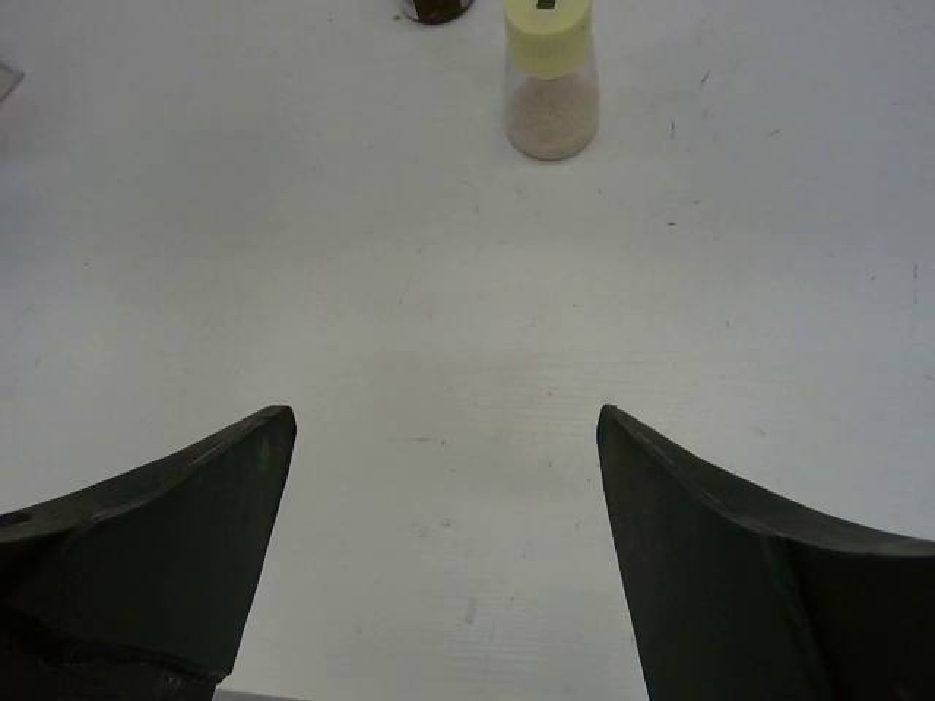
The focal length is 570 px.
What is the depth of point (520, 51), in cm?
30.9
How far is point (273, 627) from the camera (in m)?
0.347
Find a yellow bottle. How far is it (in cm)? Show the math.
Position in the image: (550, 81)
Endpoints: (505, 80), (596, 79)
Size in pixels = √((596 - 505)² + (80 - 79)²) = 91 px
Physical size ≈ 5.4 cm
Distance from the camera = focal length · physical size / size in pixels = 570 · 5.4 / 91 = 33.8 cm
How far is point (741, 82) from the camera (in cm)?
38.0
